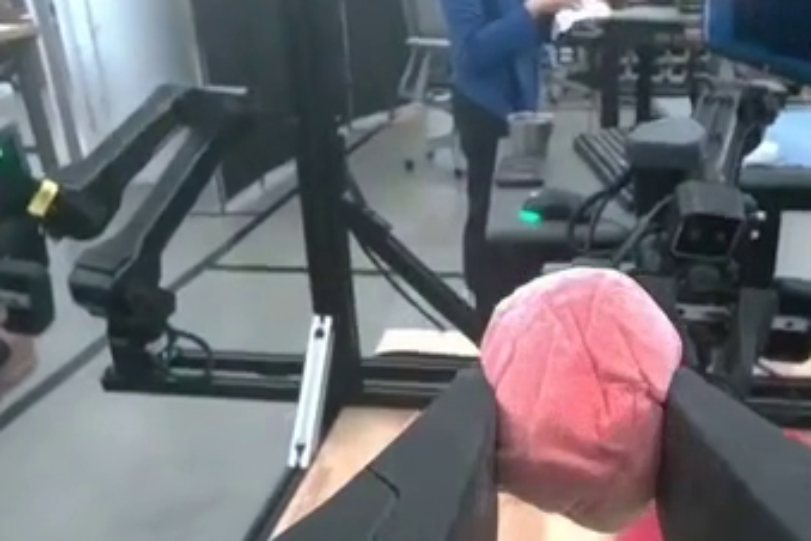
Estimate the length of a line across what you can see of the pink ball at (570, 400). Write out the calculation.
Physical size ≈ 3.4 cm
Opposite edges: (548, 510), (598, 269)
Size in pixels = √((598 − 548)² + (510 − 269)²) = 246 px
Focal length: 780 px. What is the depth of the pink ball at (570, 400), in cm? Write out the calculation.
Depth = focal length × physical size ÷ size in pixels = 780 × 3.4 ÷ 246 = 10.8 cm
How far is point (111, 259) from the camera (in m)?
0.821
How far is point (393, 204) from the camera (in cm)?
412.0
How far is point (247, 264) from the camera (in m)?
3.487
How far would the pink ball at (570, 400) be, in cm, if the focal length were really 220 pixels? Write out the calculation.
Depth = focal length × physical size ÷ size in pixels = 220 × 3.4 ÷ 246 = 3.0 cm
